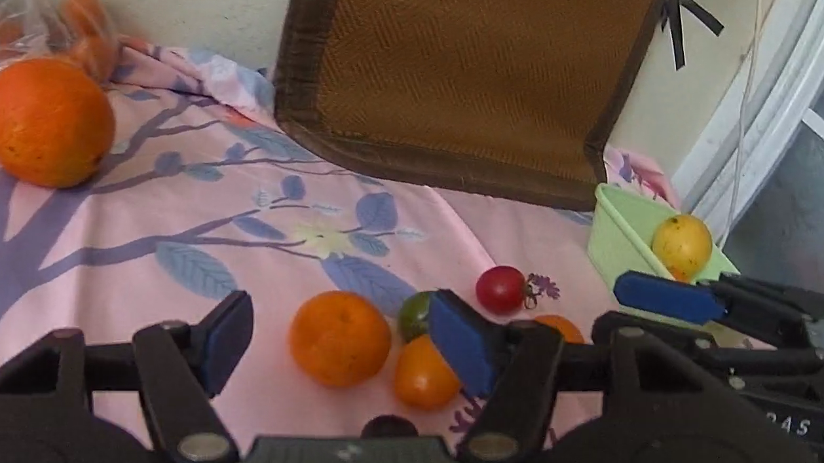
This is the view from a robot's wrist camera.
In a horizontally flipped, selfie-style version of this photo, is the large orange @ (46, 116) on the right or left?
right
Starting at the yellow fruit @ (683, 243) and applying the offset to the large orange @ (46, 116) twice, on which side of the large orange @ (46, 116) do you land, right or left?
left
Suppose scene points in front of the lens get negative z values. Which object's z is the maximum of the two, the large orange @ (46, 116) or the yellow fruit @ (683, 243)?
the large orange
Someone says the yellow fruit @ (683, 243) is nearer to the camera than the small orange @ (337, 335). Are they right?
no
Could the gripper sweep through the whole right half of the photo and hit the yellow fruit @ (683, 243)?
yes
